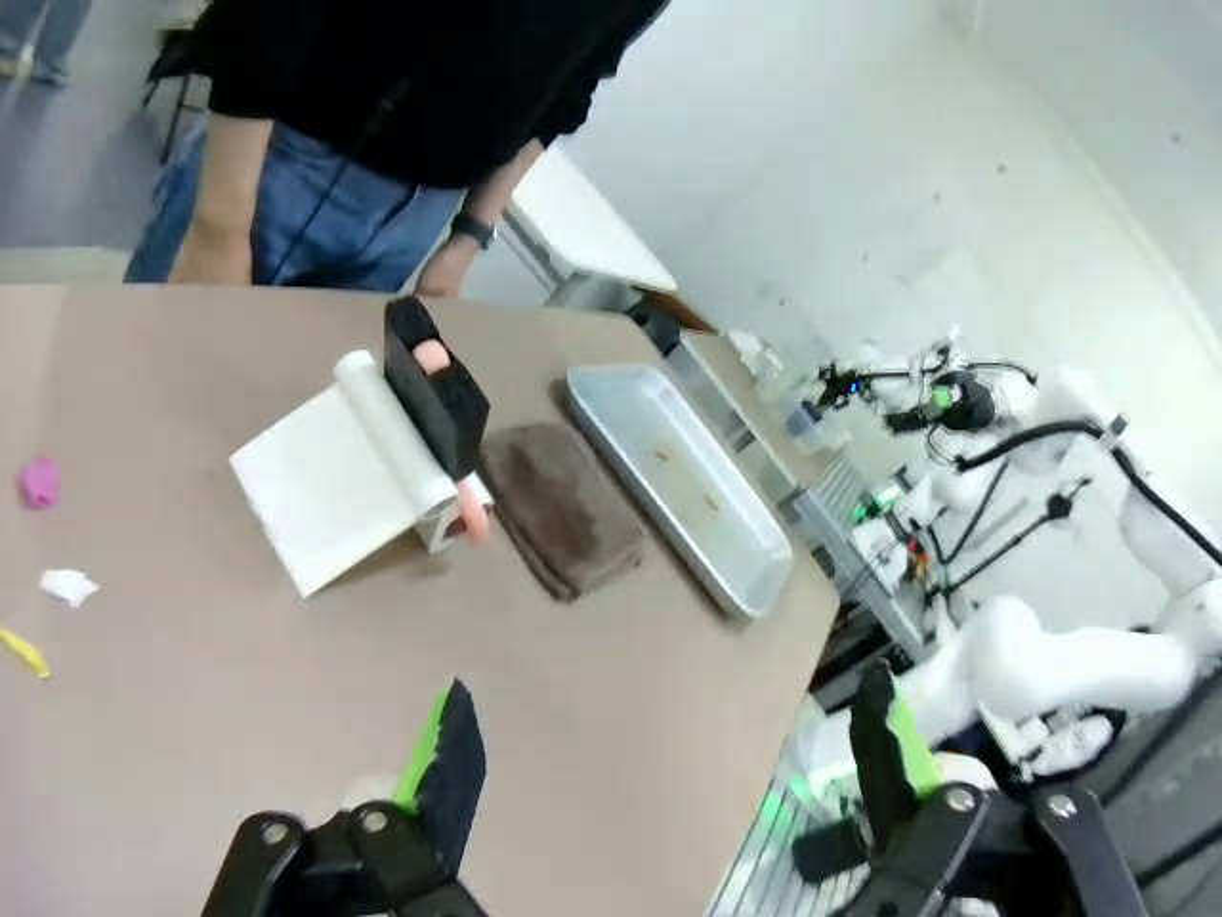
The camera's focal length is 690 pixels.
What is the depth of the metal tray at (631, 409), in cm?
87.2
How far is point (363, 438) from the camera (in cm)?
39.0
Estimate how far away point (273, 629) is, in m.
0.34
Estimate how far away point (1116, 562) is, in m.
3.27
